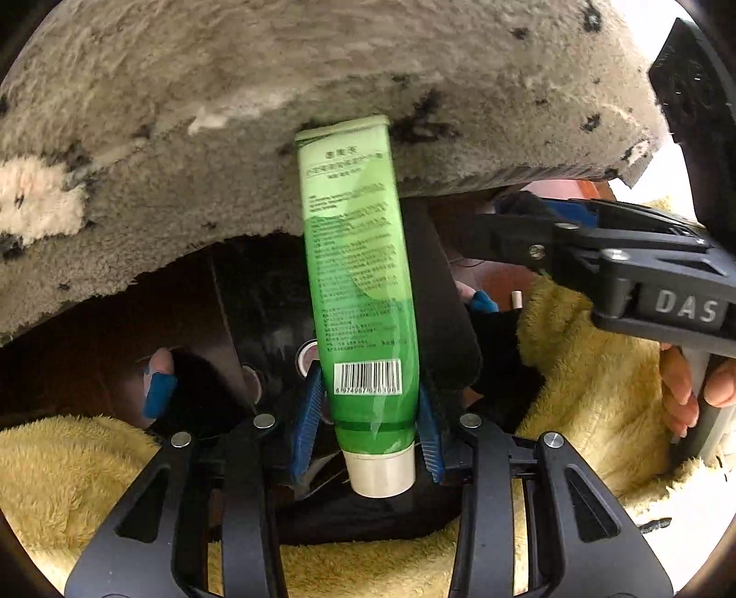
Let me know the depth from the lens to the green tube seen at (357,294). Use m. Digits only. 0.107
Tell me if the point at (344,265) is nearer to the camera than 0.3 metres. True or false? true
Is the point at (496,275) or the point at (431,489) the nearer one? point at (431,489)
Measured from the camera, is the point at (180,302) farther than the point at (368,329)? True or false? true
